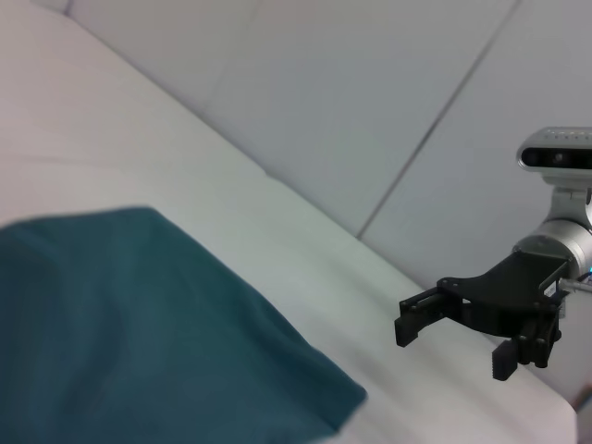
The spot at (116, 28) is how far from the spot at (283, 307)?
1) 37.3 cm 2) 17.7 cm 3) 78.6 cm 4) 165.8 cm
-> 3
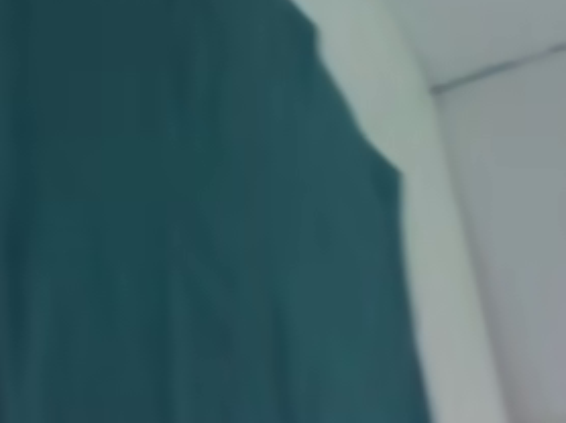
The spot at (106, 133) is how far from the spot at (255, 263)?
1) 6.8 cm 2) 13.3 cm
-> 2
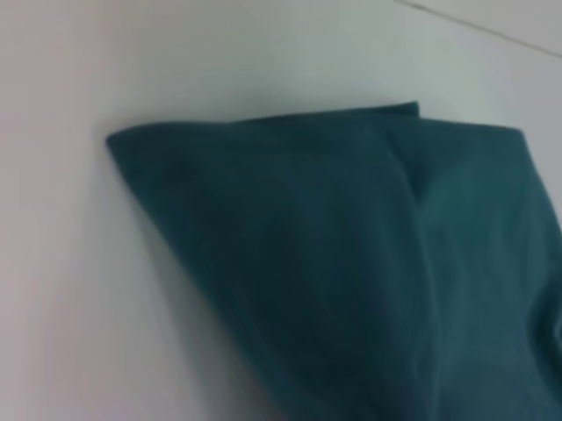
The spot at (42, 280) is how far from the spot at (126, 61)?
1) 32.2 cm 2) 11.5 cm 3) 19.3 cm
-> 2
